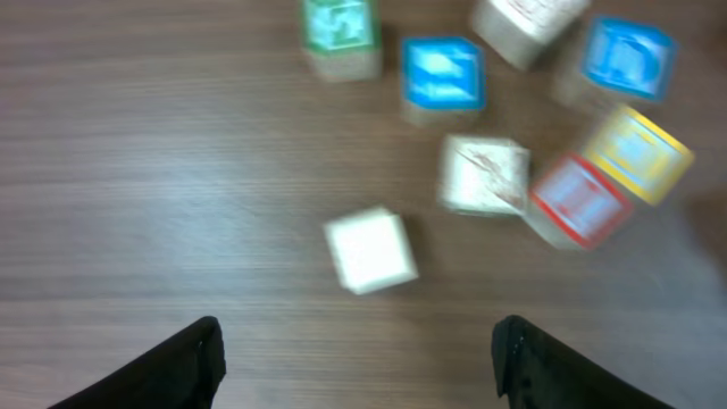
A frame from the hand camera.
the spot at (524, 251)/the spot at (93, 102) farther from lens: the spot at (93, 102)
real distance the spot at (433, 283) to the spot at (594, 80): 12.1 cm
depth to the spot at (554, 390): 7.0 cm
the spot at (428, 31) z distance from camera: 20.5 cm
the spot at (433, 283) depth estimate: 19.3 cm
